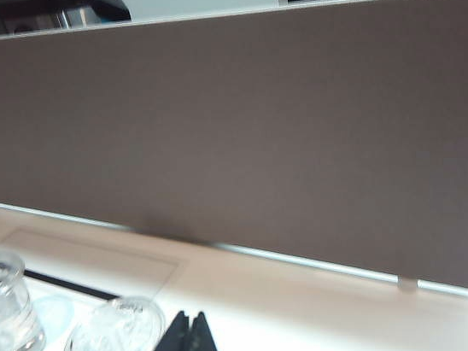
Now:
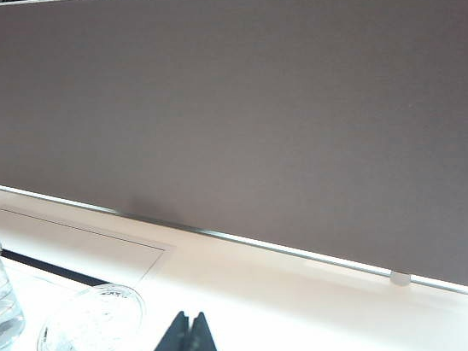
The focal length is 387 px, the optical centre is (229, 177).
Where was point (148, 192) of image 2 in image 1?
[160, 209]
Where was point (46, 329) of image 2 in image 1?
[71, 342]
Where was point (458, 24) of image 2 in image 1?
[445, 43]
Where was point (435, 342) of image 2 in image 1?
[443, 345]
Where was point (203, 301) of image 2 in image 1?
[217, 312]
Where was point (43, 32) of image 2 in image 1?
[58, 63]
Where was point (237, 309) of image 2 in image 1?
[250, 320]
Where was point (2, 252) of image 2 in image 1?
[24, 272]
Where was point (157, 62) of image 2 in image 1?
[166, 87]
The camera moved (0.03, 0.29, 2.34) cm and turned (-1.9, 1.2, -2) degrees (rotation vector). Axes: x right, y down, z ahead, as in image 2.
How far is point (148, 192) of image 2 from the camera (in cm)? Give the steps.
Same point in image 1: (160, 209)
Lens distortion: small
With the camera's turn undone = (160, 209) rotated by (1.9, -1.2, 2) degrees = (151, 194)
Parallax in x = 151 - 148 = 3 px, too small to triangulate
Depth ≈ 59.1 cm
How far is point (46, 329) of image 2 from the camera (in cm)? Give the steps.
Same point in image 1: (71, 342)
Lens distortion: small
With the camera's turn undone = (71, 342) rotated by (1.9, -1.2, 2) degrees = (58, 323)
Parallax in x = 58 - 46 = 12 px
Pixels from centre = 58 - 229 = -171 px
Depth = (focal length * move right - pixels from centre * move ahead) / parallax = (387 * 0.03 - (-171) * 2.34) / 12 = (11.61 - (-400.14)) / 12 = 411.75 / 12 = 34.3 cm
